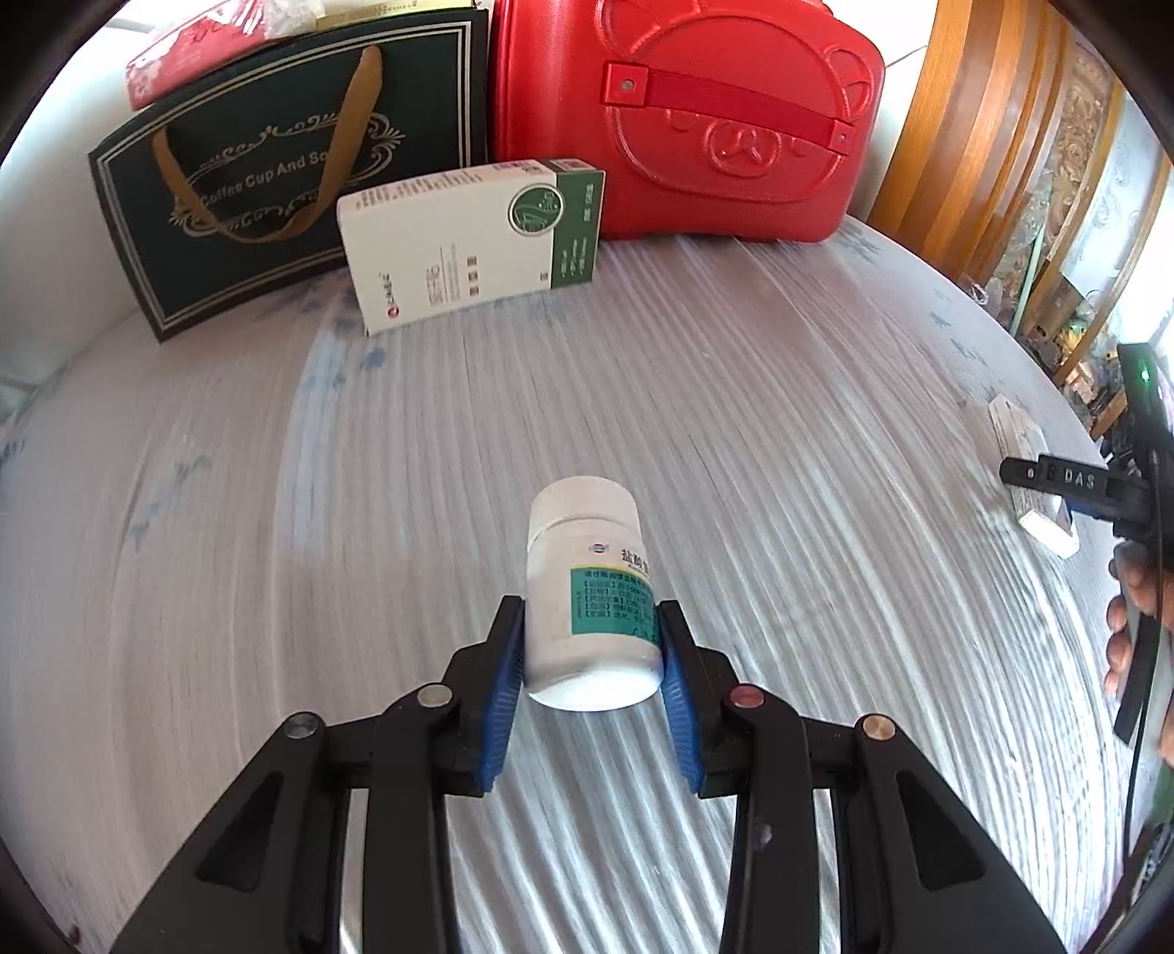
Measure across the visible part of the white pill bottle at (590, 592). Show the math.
Real size ≈ 3.1 cm
Endpoints: (526, 595), (651, 591)
Size in the image = √((651 − 526)² + (595 − 591)²) = 125 px
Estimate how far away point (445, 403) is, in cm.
19.2
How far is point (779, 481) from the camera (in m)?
0.184
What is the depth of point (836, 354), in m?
0.244
